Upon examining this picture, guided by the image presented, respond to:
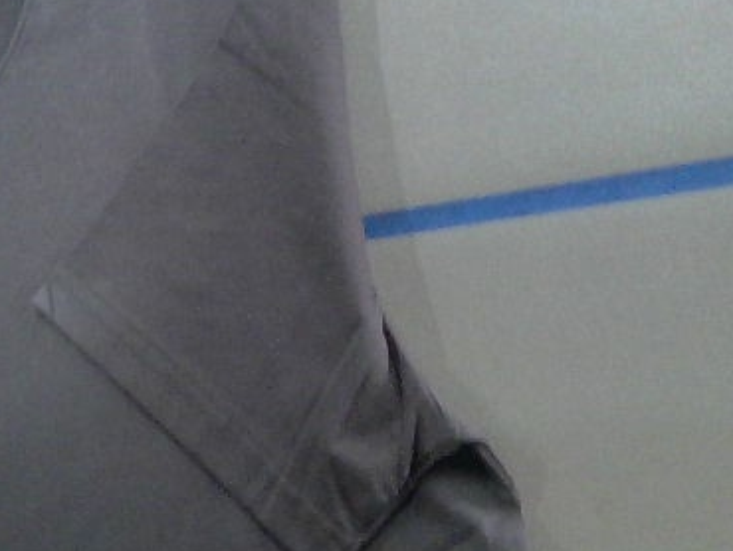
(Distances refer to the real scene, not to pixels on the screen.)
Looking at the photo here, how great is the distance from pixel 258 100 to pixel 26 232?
12.1 centimetres

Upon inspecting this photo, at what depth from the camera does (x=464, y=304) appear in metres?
0.347

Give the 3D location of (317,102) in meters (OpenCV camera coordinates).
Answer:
(-0.020, -0.069, 0.370)

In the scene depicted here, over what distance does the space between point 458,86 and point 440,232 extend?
56 mm

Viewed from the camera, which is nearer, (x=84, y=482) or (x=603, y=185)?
(x=603, y=185)

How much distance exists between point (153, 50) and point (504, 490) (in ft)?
0.758

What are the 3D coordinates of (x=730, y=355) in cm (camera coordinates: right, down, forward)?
(12.2, 2.8, 32.4)

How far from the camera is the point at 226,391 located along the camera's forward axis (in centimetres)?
36.2

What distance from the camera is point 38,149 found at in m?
0.400

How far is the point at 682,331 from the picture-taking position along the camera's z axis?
328mm

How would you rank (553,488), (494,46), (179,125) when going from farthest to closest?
(179,125), (494,46), (553,488)

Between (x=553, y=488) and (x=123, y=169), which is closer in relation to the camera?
(x=553, y=488)

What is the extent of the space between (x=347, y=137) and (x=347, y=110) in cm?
1.1

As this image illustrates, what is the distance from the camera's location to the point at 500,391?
13.40 inches

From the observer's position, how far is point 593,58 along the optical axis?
348 mm

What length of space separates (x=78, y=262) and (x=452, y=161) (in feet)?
0.539

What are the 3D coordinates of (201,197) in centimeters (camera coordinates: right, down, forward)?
(-6.8, -3.2, 37.6)

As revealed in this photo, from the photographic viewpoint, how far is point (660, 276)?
0.332 meters

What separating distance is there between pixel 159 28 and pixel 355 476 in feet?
0.675

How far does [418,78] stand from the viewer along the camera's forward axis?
14.29 inches

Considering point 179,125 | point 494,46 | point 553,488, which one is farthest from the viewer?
point 179,125

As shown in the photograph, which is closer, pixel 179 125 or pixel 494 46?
pixel 494 46

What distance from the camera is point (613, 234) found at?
1.109ft
